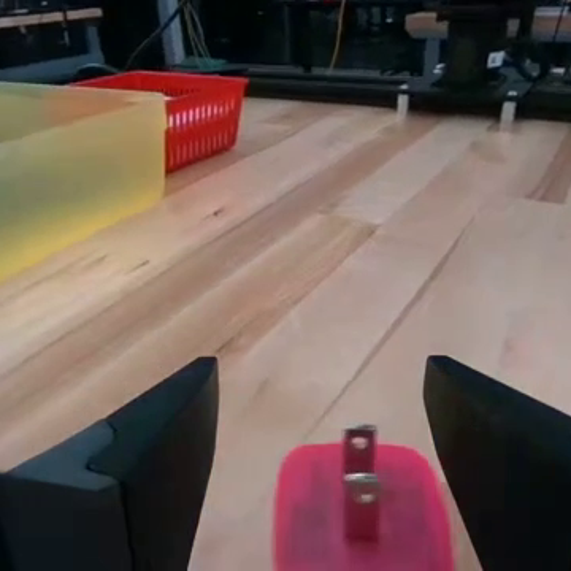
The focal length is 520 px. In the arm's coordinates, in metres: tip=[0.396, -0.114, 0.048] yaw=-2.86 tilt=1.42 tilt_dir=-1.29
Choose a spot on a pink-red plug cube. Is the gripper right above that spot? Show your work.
Pink-red plug cube: at (364, 506)
Spot straight below the gripper: (322, 438)
Offset right in the image ≈ 0.005 m
Offset up in the image ≈ -0.024 m
Image right, in the arm's axes = (cos(yaw), sin(yaw)) = (cos(-2.86), sin(-2.86)) = (-0.961, -0.278)
Image up, in the arm's axes = (-sin(yaw), cos(yaw)) = (0.278, -0.961)
Move = offset right × image right + offset up × image up = 0.005 × (-0.961, -0.278) + (-0.024) × (0.278, -0.961) = (-0.011, 0.022) m
Goal = tip + move = (0.396, -0.114) + (-0.011, 0.022) = (0.385, -0.092) m
Distance to move = √((-0.011)² + 0.022²) = 0.025 m
Lined up (within 0.02 m)? 0.025 ≥ 0.02, so no
